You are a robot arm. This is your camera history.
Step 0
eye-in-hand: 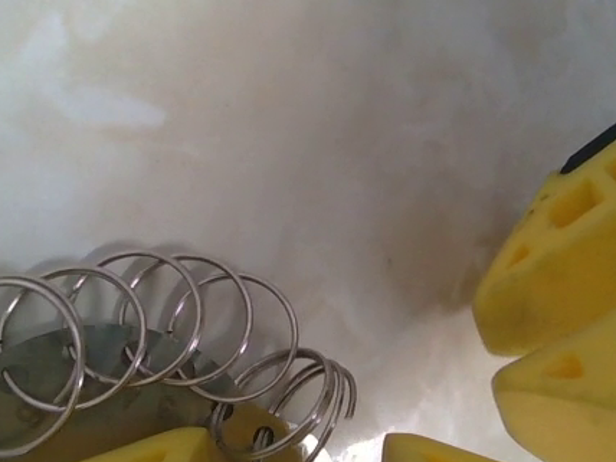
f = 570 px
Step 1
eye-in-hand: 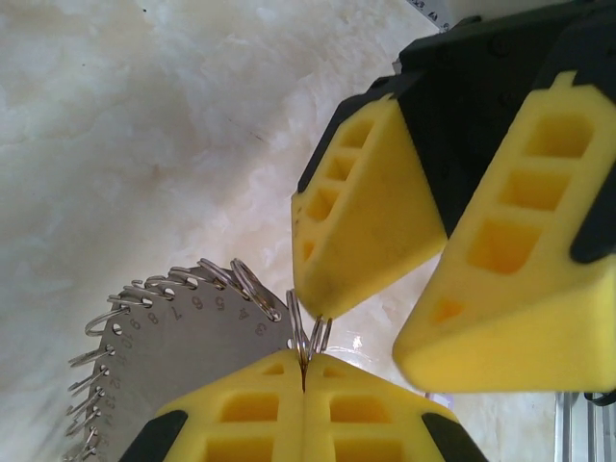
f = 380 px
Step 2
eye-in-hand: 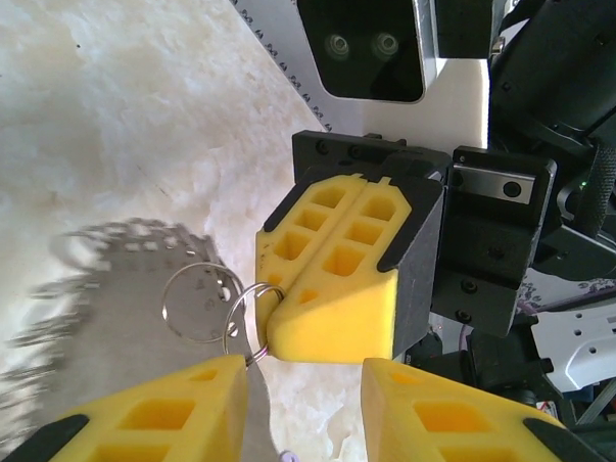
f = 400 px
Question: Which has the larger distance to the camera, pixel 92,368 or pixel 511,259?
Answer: Pixel 92,368

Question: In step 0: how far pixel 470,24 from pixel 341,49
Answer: About 41 mm

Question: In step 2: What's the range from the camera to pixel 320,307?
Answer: About 109 mm

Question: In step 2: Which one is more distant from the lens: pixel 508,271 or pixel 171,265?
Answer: Pixel 171,265

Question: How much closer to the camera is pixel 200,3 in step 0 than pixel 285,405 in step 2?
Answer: 204 mm

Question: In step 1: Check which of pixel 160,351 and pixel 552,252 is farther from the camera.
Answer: Pixel 160,351

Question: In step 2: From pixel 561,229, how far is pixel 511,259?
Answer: About 78 mm

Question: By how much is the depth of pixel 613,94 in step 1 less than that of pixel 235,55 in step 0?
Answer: 49 mm

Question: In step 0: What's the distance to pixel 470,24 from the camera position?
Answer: About 146 mm

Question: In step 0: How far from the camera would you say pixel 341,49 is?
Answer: About 126 mm

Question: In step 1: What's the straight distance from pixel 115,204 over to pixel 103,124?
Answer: About 55 mm

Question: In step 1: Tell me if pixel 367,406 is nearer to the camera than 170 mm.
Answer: Yes

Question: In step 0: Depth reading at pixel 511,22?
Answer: About 153 mm

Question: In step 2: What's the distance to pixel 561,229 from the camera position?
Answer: About 203 mm

